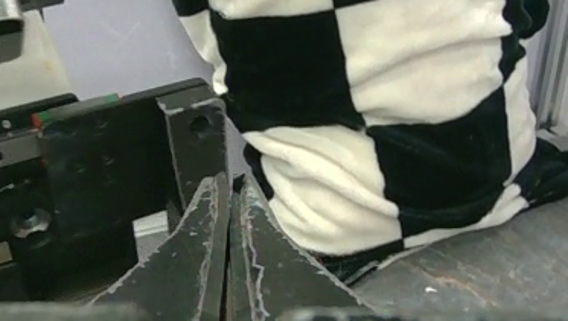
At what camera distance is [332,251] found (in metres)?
0.643

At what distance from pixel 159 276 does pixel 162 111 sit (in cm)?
13.1

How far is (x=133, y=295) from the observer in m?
0.081

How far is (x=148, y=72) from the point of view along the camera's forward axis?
719mm

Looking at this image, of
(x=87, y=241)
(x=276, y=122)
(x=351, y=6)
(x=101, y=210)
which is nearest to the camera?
(x=101, y=210)

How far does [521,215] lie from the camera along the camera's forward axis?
741 mm

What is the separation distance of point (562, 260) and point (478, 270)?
0.282ft

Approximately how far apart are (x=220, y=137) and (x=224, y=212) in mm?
105

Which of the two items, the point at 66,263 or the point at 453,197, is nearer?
the point at 66,263

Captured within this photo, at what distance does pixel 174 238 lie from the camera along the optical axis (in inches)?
4.11

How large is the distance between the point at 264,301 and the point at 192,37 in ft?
1.944

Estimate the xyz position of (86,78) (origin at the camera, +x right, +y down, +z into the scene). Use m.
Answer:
(-0.216, -0.089, 0.697)

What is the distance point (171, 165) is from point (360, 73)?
366mm

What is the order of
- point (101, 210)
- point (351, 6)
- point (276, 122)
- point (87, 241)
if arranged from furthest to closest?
point (276, 122) → point (351, 6) → point (87, 241) → point (101, 210)

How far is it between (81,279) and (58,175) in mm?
59

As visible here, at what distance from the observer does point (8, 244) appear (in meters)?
0.226

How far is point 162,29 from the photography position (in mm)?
698

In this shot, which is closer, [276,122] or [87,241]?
[87,241]

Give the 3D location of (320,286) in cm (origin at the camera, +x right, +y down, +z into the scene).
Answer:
(0.4, 1.6, 8.6)

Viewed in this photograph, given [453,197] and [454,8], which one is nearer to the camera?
[454,8]

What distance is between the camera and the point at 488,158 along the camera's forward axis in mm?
660

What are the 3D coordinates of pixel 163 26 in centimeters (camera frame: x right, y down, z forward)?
(-13.1, -14.5, 69.7)

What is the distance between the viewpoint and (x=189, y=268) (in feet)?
0.301
